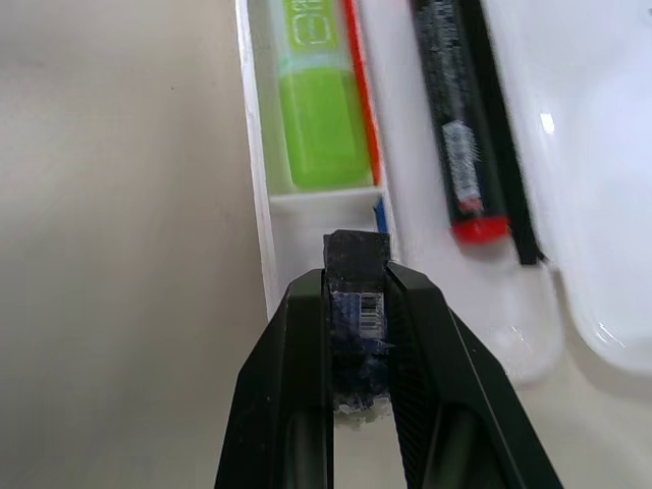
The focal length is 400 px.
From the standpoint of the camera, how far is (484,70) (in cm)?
13.1

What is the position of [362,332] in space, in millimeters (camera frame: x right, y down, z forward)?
(8, 18, 82)

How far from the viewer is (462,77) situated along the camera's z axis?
0.130 m

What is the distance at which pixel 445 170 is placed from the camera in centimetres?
13.0

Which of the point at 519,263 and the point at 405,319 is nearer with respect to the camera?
the point at 405,319

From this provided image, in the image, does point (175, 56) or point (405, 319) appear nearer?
point (405, 319)

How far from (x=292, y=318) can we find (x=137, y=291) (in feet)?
0.251

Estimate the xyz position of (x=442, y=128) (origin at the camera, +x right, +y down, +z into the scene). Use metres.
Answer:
(0.040, -0.038, 0.130)

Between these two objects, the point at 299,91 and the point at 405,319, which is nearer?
the point at 405,319

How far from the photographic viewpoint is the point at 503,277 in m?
0.130

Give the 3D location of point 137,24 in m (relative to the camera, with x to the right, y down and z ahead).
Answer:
(-0.066, -0.079, 0.143)

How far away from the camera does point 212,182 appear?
13.3cm

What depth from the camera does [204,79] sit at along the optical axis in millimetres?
139

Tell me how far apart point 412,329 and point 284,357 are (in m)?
0.022

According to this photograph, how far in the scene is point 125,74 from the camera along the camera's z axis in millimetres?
141

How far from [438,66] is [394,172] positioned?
0.127ft

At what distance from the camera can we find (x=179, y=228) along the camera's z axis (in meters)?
0.130

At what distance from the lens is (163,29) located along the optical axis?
14.2cm

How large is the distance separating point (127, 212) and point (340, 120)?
0.247 ft

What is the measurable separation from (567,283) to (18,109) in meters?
0.191
